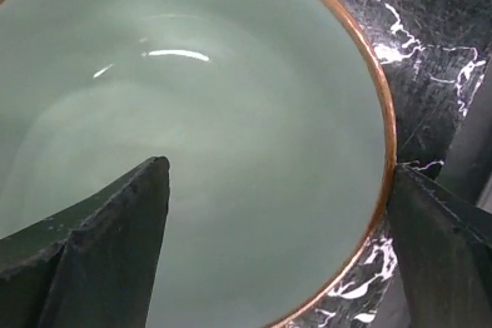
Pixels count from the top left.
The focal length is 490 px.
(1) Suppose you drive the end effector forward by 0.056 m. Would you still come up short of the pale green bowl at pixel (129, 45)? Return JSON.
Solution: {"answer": false}
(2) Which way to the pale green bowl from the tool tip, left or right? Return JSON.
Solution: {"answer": "left"}
